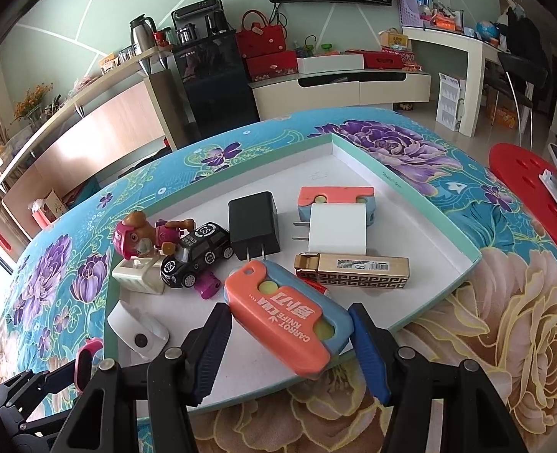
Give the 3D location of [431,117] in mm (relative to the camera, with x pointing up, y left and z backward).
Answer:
(868, -1147, -1382)

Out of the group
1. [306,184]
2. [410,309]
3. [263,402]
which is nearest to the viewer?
[263,402]

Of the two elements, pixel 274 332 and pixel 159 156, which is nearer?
pixel 274 332

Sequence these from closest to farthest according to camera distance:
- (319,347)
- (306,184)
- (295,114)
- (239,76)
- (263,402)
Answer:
(319,347) < (263,402) < (306,184) < (295,114) < (239,76)

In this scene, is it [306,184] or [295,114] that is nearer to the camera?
[306,184]

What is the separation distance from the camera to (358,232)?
0.161 metres

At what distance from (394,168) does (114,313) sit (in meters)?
0.313

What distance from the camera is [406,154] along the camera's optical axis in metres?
0.268

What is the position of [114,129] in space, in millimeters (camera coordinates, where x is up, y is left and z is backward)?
(627, 1020, -1122)

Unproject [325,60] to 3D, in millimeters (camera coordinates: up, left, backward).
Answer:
(992, -263, -1119)

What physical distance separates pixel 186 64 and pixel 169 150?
1.703ft

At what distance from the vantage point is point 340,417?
3.98 inches

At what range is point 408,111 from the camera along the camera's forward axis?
146.0 centimetres

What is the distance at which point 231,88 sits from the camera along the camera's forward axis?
3.506 feet

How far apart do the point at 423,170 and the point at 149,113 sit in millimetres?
1455

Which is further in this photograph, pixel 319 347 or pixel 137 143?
pixel 137 143

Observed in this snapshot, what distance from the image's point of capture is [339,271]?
0.152 metres

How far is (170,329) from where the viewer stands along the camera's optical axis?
6.54 inches

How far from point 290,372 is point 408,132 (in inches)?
14.32

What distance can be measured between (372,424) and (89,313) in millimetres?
296

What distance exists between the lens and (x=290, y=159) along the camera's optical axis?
285 millimetres

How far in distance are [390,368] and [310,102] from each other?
4.633 ft

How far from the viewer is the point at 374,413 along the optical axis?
0.317ft
